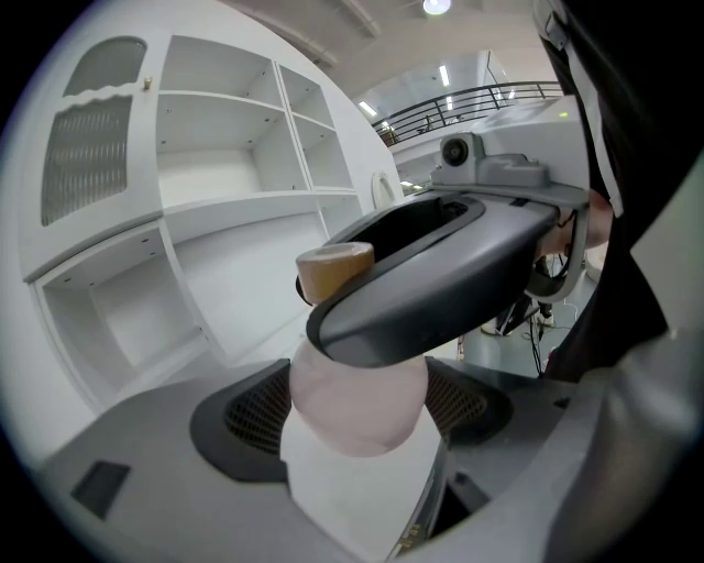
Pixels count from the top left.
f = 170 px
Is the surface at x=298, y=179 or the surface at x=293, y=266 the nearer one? surface at x=298, y=179
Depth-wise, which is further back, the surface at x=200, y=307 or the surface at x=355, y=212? surface at x=355, y=212
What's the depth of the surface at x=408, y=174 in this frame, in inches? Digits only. 169.0
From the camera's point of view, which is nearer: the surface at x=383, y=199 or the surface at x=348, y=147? surface at x=348, y=147
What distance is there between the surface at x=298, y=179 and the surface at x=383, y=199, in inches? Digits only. 51.7
